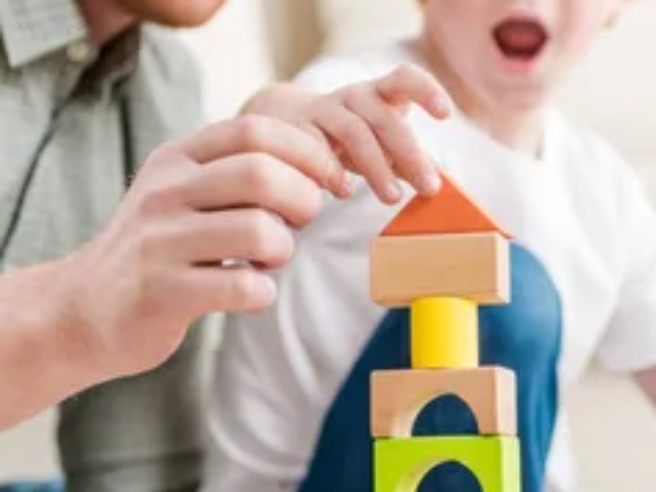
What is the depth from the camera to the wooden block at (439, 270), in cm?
78.8
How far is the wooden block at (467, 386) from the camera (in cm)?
79.6
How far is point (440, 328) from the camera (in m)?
0.801
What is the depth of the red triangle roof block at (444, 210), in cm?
79.5
